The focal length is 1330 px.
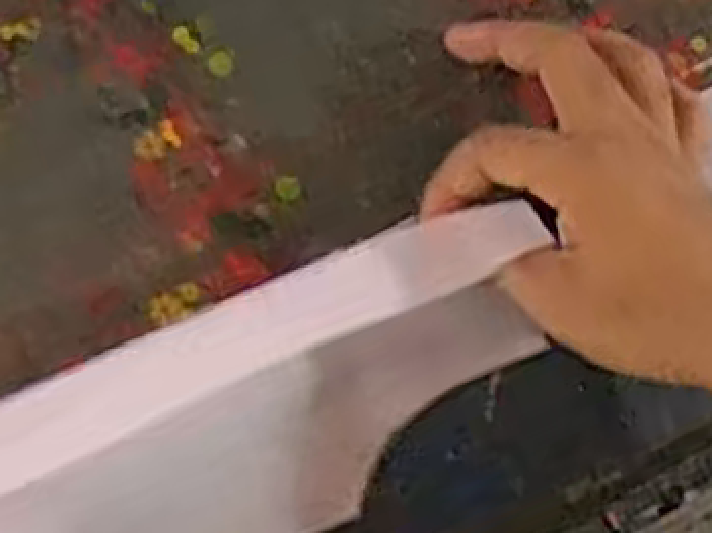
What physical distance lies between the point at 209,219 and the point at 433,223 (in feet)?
0.310

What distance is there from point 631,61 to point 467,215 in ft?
0.287

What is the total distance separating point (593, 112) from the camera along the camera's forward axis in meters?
0.498

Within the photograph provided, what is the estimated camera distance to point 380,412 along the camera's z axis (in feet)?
1.701

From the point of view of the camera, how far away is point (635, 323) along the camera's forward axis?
1.510 ft

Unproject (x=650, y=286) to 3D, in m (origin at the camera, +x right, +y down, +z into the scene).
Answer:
(0.100, 0.007, 0.456)

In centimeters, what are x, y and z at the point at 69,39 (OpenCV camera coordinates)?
(-11.6, -9.3, 53.9)

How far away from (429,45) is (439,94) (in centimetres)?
2.2

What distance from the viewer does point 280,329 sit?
489 millimetres

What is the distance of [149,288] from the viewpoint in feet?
1.721

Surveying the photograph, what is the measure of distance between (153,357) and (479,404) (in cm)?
12.8

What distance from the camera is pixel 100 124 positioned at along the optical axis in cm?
53.3

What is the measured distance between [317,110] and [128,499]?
16.9 centimetres

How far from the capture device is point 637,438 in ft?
1.719

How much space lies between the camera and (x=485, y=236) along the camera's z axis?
49.1cm

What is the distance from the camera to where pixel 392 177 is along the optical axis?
53.3cm

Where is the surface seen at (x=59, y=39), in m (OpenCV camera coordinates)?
(-0.121, -0.093, 0.540)
